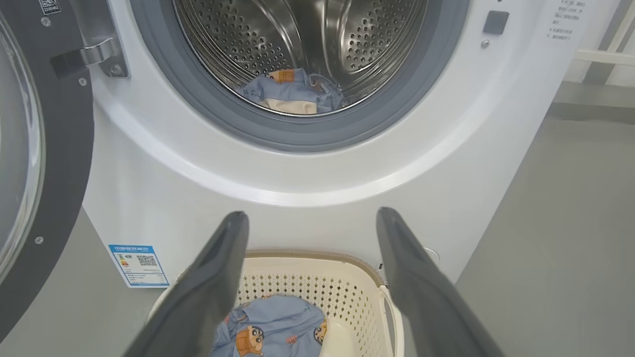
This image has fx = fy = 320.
Which is the more distant of the spot at pixel 511,72 and the spot at pixel 424,142? Tell me briefly. My answer is the spot at pixel 424,142.
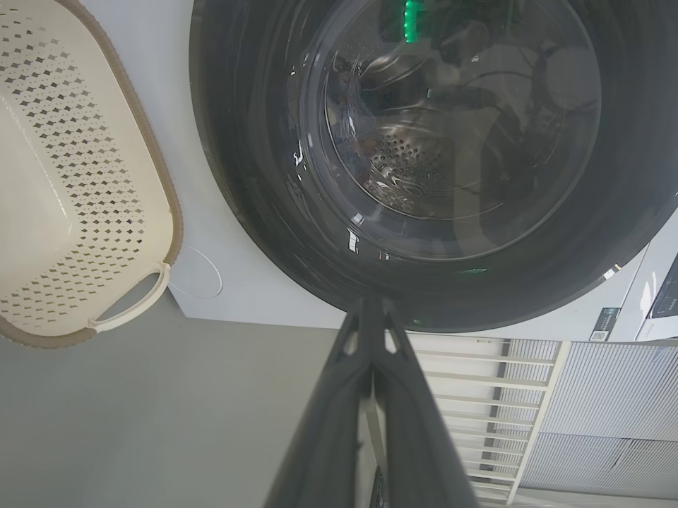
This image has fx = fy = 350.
Which is the more distant of the spot at pixel 470,324 and the spot at pixel 549,173? Tell me briefly. My answer is the spot at pixel 470,324.
